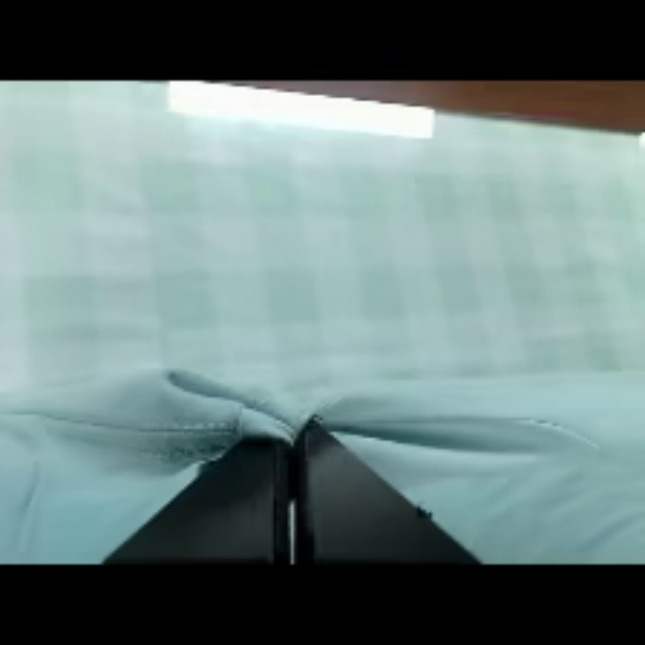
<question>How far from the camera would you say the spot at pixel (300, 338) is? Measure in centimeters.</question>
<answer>46.5</answer>
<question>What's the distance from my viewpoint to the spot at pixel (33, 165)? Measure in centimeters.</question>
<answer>41.1</answer>
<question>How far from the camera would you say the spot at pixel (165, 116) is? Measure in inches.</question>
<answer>18.1</answer>
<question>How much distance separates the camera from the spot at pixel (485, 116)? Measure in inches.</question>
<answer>23.3</answer>
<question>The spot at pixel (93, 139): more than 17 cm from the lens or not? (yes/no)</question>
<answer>Yes.</answer>
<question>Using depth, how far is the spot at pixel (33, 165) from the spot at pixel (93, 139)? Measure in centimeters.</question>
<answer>4.2</answer>
